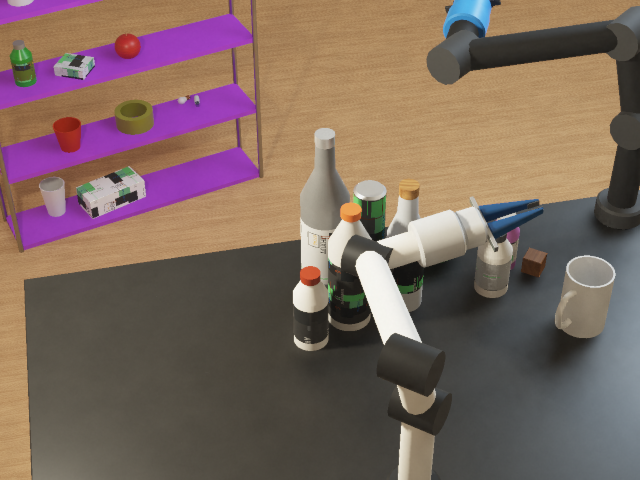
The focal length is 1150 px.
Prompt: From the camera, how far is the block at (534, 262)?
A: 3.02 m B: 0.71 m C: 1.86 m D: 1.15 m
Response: C

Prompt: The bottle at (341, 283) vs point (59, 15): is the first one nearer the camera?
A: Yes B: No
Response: A

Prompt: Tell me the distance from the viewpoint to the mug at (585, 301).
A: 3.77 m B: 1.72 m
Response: B

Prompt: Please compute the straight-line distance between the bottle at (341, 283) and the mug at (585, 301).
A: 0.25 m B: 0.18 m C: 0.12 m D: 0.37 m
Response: D

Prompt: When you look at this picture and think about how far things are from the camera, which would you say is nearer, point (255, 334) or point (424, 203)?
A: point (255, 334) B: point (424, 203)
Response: A

